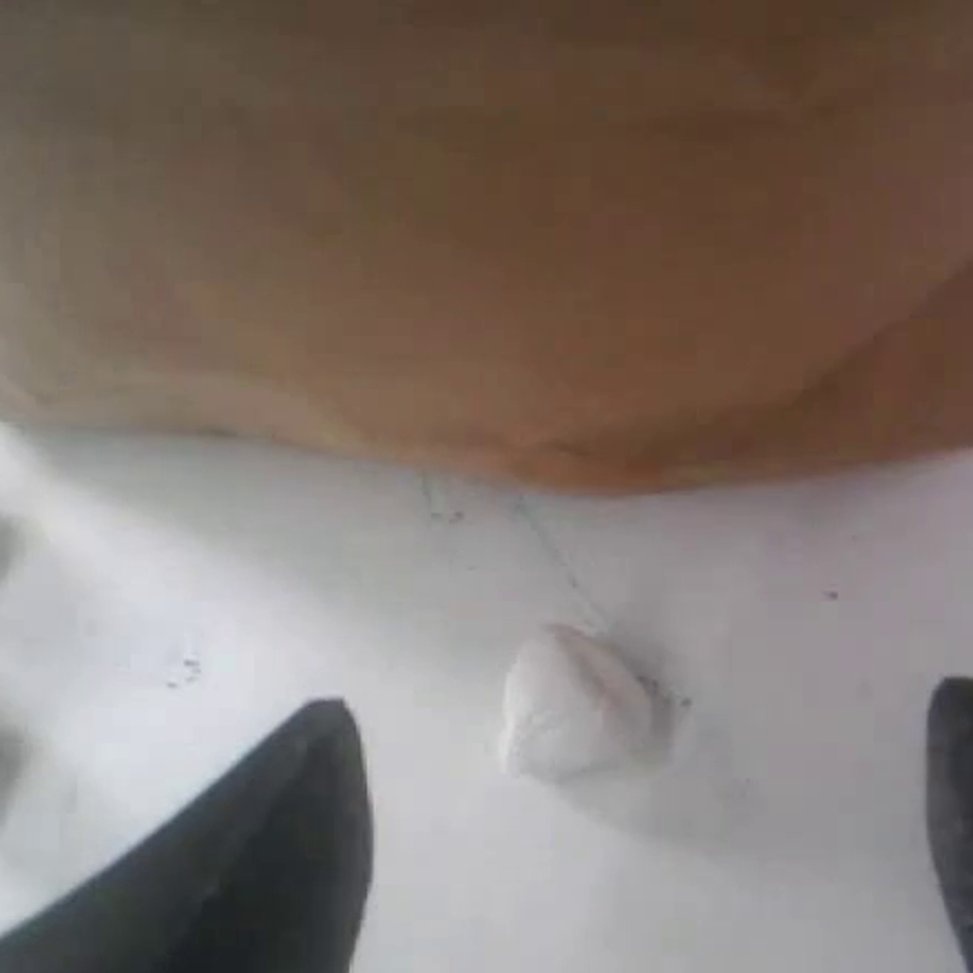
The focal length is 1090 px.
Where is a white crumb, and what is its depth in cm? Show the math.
Position in the image: (576, 706)
Edge pixels: (506, 699), (653, 711)
Span in the image = √((653 − 506)² + (711 − 699)²) = 147 px
Actual span ≈ 2.4 cm
Depth = focal length × actual span / span in the image = 1090 × 2.4 / 147 = 17.8 cm
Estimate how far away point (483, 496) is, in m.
0.195
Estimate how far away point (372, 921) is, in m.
0.164
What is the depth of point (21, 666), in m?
0.186
